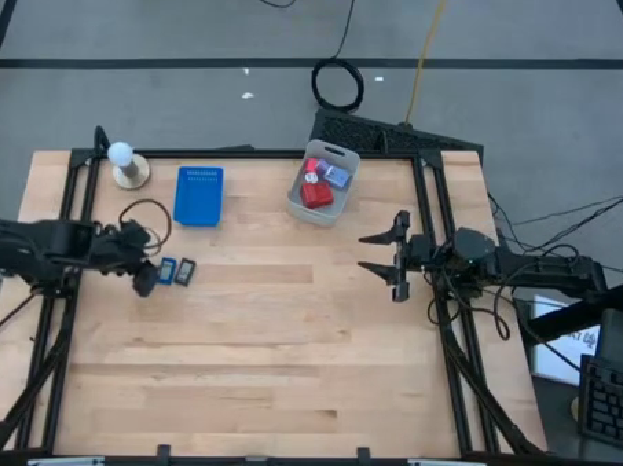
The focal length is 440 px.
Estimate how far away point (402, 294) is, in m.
0.83
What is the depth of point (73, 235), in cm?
77.2
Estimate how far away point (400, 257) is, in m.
0.88
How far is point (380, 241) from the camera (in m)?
0.90
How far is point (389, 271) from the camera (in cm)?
85.6
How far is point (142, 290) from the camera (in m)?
0.86
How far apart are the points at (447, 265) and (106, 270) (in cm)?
66.5
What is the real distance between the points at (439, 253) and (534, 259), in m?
0.19
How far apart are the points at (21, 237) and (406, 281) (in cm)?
69.9
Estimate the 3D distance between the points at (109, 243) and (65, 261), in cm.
8.3
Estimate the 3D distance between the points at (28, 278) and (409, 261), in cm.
76.7
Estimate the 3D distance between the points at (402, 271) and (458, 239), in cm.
12.7
